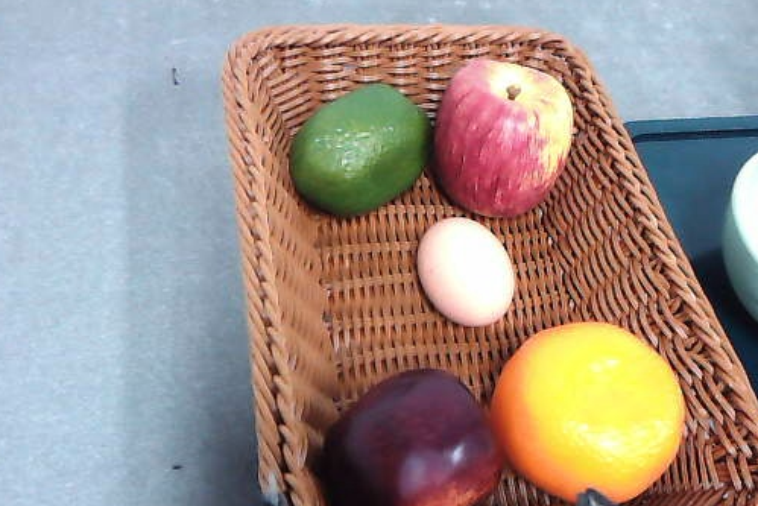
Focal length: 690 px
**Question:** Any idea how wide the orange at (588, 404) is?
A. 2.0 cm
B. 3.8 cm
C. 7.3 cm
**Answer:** C

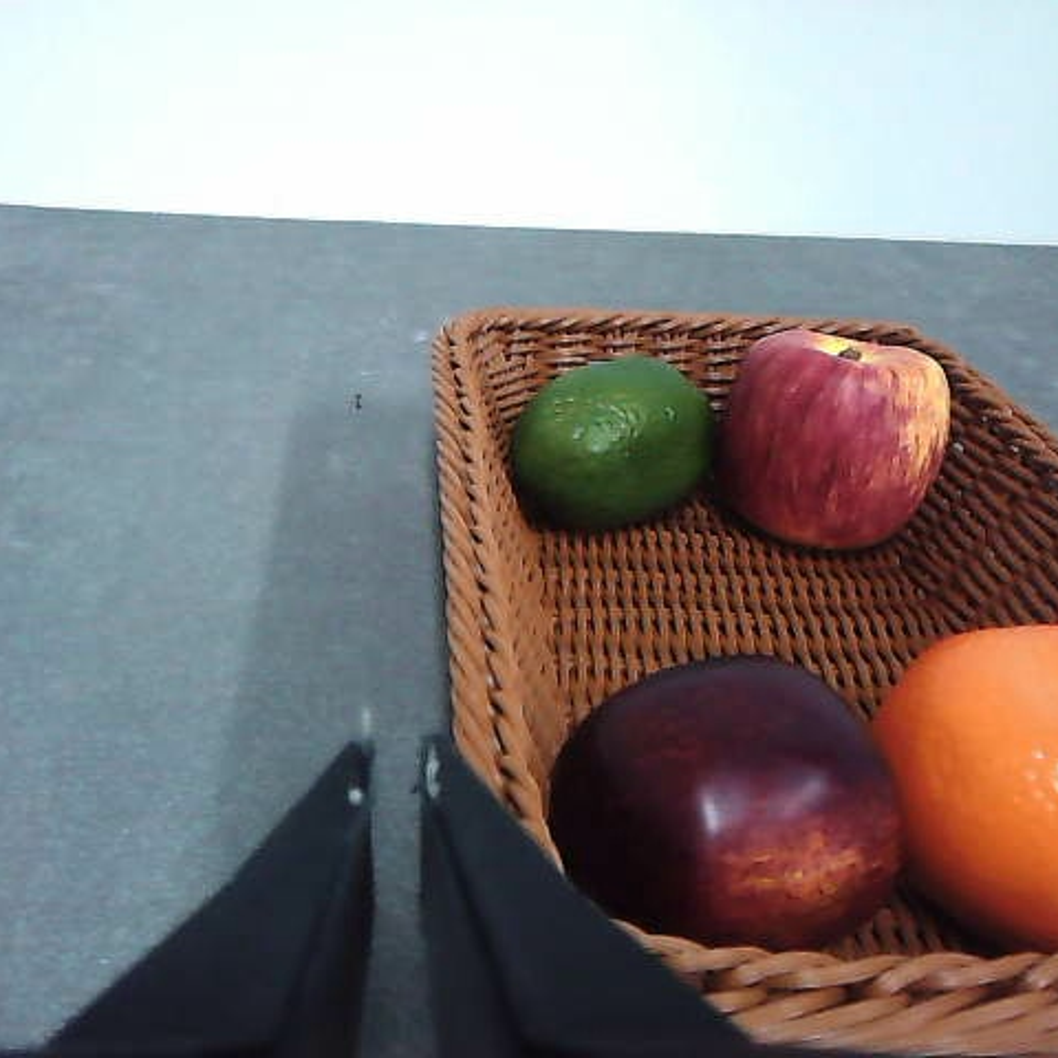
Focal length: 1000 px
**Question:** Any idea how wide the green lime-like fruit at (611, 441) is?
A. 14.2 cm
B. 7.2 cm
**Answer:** B

